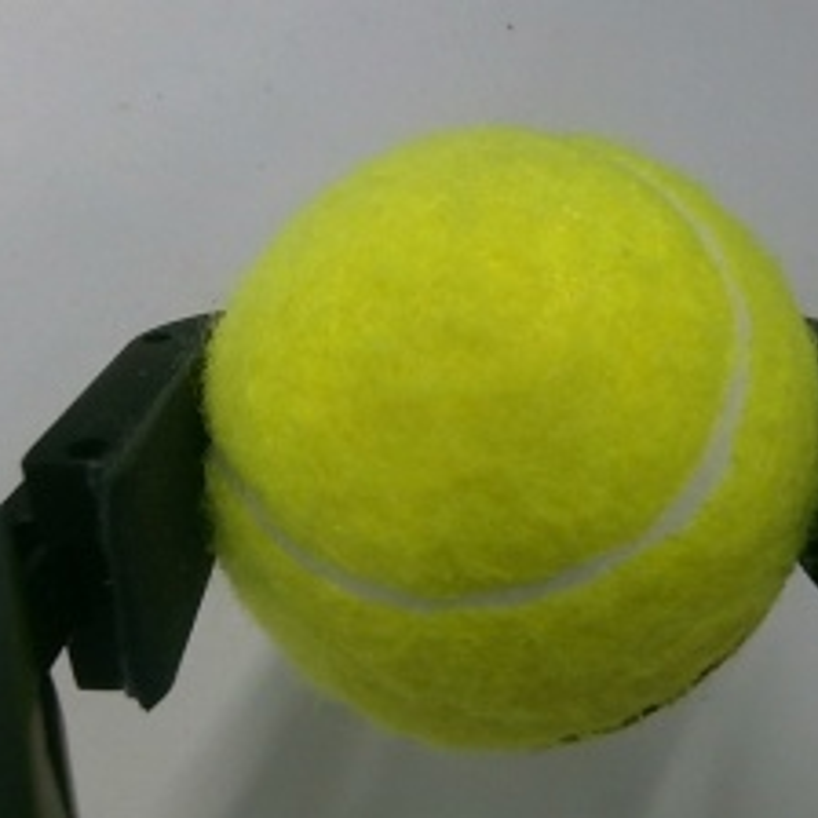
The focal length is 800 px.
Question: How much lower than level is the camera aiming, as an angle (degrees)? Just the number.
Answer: 62

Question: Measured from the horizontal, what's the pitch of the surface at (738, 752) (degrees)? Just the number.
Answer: 0

